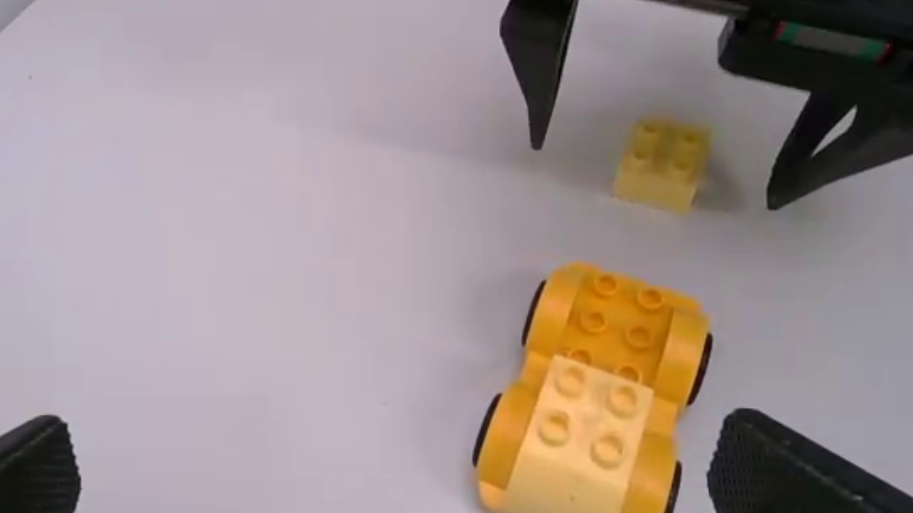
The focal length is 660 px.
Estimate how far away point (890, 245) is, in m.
0.259
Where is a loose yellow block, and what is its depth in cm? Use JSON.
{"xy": [662, 162], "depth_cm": 27.5}
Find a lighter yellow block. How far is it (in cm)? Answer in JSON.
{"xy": [576, 449], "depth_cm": 19.1}
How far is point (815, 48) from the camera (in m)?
0.187
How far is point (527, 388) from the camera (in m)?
0.213
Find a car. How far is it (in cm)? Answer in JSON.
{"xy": [620, 321], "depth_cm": 23.2}
